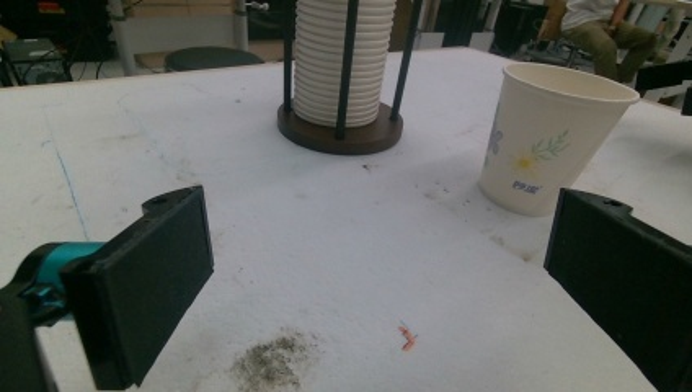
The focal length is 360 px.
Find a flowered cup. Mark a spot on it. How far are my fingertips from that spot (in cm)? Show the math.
Where the fingertips would meet: at (376, 219), depth ≈ 11.4 cm
Flowered cup: at (563, 106), depth ≈ 18.5 cm
Ahead = object depth − fingertip depth = 18.5 − 11.4 = 7.1 cm
Right of the fingertips ≈ 10.5 cm
Down from the fingertips ≈ -5.4 cm
Total distance = √(ahead² + right² + down²) = √(7.1² + 10.5² + (-5.4)²) = 13.8 cm
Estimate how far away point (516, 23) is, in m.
3.359
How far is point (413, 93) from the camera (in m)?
0.414
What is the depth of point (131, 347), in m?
0.059
